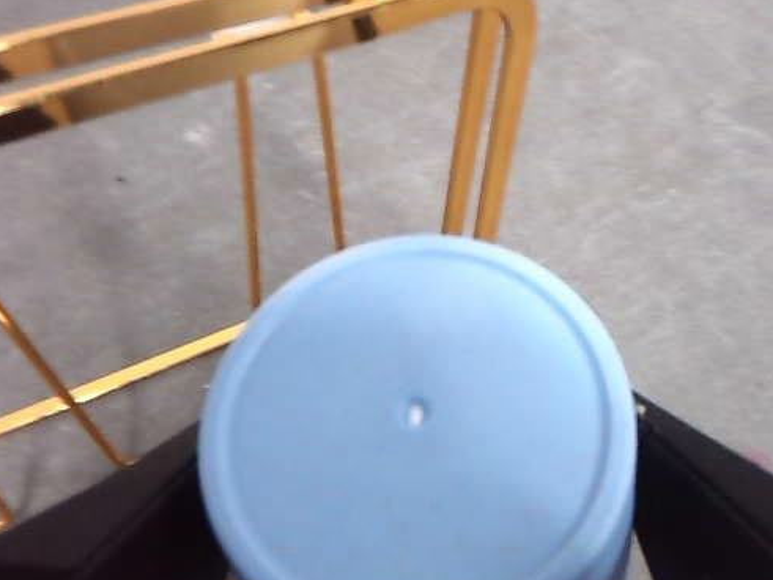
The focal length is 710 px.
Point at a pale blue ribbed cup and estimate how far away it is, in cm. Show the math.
Location: (417, 431)
Endpoints: (200, 441), (635, 441)
Apparent span = 635 - 200 = 435 px
Real span ≈ 5.5 cm
Depth = focal length * real span / apparent span = 710 * 5.5 / 435 = 9.0 cm
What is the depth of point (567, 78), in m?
0.383
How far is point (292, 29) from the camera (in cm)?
12.0
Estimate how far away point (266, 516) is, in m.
0.085
